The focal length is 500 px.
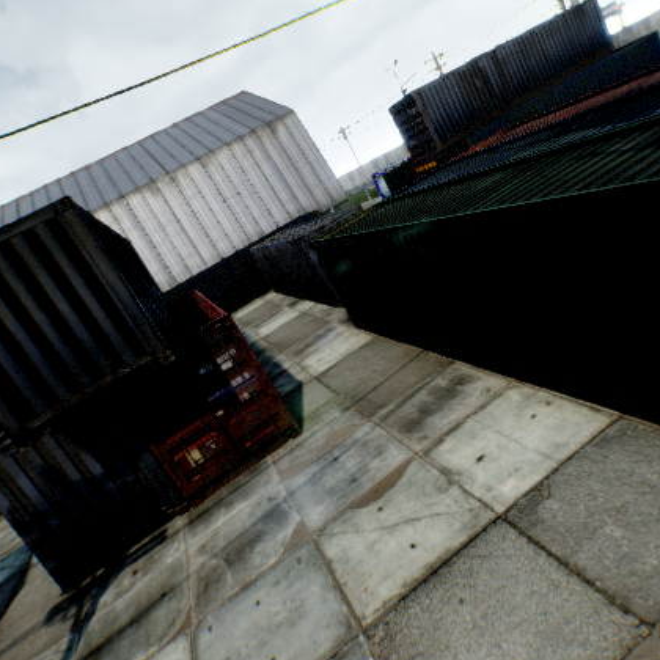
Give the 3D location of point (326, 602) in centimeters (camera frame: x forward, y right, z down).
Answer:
(631, -4, 326)

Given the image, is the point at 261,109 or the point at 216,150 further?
the point at 261,109

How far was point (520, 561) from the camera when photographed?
5.39m

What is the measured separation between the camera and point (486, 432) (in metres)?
7.61

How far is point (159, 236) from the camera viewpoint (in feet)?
140

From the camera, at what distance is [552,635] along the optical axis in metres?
4.58

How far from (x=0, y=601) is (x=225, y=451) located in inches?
231

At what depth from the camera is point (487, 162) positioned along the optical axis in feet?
38.6

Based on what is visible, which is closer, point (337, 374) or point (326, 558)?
point (326, 558)

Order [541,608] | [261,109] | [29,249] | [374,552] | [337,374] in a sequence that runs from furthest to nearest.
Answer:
[261,109] → [337,374] → [29,249] → [374,552] → [541,608]

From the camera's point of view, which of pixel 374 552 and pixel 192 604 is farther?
pixel 192 604

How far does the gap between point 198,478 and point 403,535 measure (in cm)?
515

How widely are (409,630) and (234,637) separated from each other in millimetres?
2470

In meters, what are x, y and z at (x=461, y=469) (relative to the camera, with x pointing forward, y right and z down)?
(7.18, 1.85, 1.92)

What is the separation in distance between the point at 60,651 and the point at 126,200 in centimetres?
3997

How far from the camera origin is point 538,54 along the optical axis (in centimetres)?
2447

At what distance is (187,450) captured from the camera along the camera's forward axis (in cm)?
1016

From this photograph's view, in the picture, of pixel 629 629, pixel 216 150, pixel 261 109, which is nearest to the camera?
pixel 629 629

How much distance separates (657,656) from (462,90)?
956 inches

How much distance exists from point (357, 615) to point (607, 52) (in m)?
30.5

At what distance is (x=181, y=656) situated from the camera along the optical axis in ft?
22.3

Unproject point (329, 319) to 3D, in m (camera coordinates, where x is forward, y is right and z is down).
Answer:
(18.14, -0.02, -0.44)

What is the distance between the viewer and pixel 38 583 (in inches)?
431
